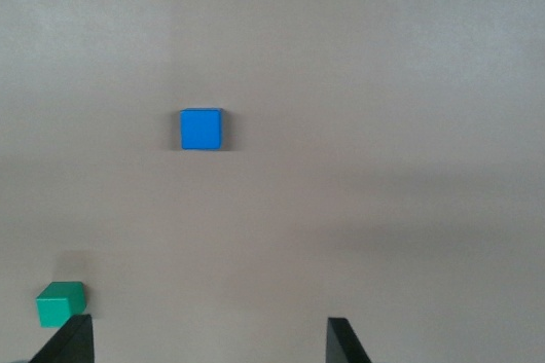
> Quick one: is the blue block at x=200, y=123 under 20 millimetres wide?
nope
